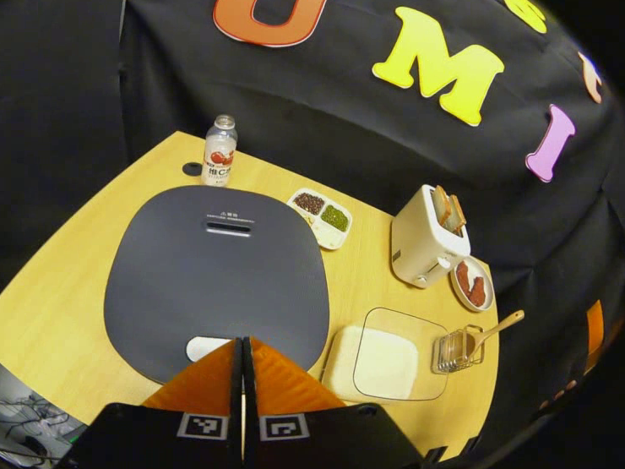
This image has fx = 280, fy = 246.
I want to know how far the spot at pixel (x=196, y=393) is from the camera. I need it in millimetres.
=> Approximately 78 millimeters.
Let me know the depth of the spot at pixel (x=123, y=48). I need it in millimetres.
=> Roughly 438 millimeters.
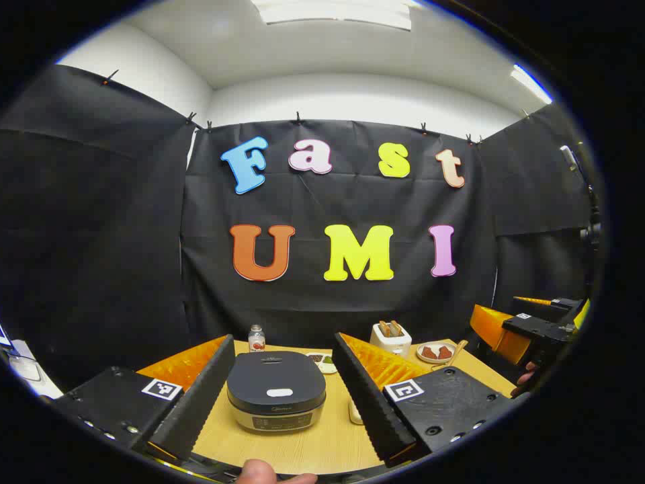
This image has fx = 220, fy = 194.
I want to know how far the spot at pixel (x=158, y=261) is from the camera. I need it in millimetres.
=> Approximately 750 millimeters.
Let me know the depth of the spot at pixel (x=217, y=298). I need it in millimetres.
=> Roughly 924 millimeters.
